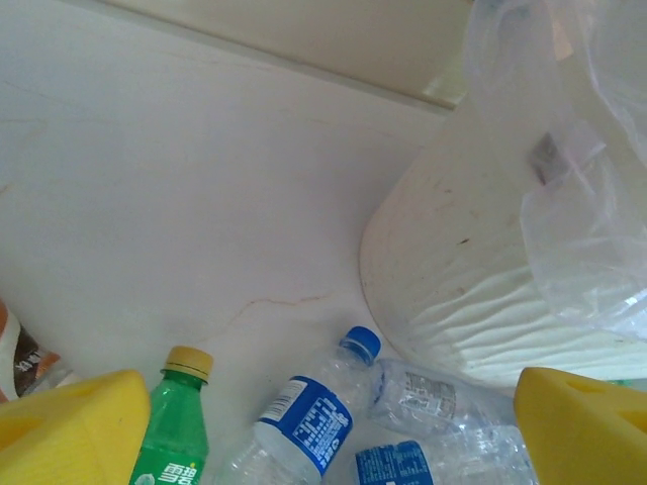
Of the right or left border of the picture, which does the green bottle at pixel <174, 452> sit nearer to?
left
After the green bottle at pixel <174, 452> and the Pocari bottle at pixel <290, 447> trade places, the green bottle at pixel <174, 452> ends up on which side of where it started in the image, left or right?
right
